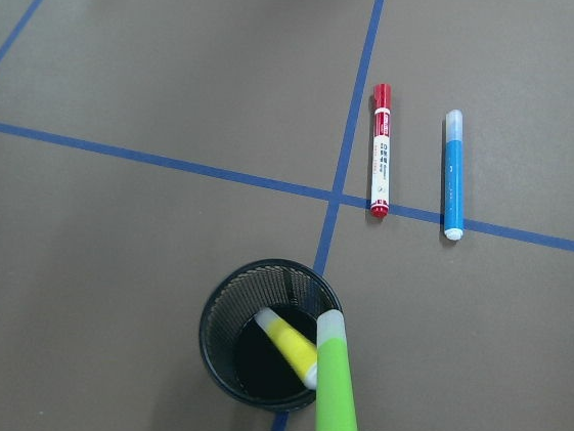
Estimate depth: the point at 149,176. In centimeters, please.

47.8 cm from the camera.

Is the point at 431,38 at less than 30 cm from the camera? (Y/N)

N

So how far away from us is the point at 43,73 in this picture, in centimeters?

Roughly 54.7 cm from the viewpoint.

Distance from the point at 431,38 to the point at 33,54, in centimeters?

Around 46.8 cm.

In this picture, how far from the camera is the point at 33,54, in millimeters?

Depth: 561 mm.

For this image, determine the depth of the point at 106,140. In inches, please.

Looks like 19.7 in.

